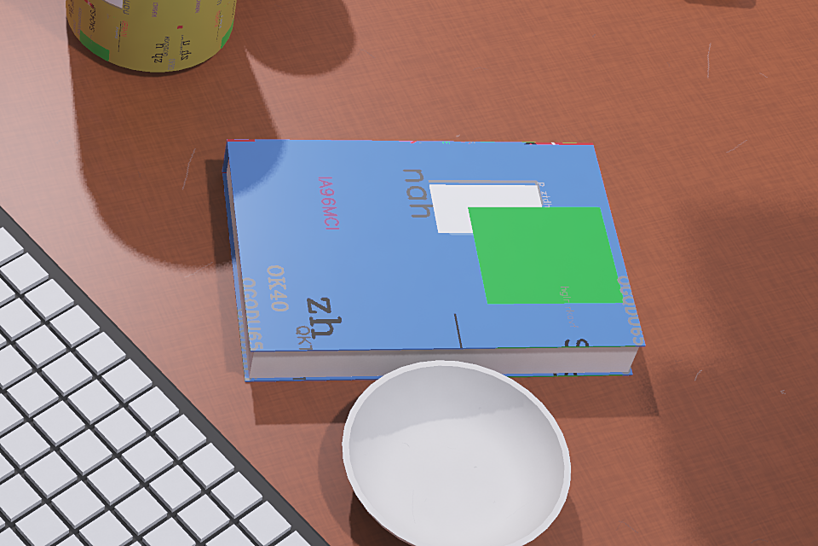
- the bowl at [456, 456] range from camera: 904 millimetres
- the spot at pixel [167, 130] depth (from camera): 1003 millimetres
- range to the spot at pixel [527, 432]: 909 millimetres
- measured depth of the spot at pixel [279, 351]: 899 millimetres
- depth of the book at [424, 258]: 947 millimetres
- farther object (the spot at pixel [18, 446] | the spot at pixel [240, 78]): the spot at pixel [240, 78]
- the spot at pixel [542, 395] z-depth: 940 millimetres
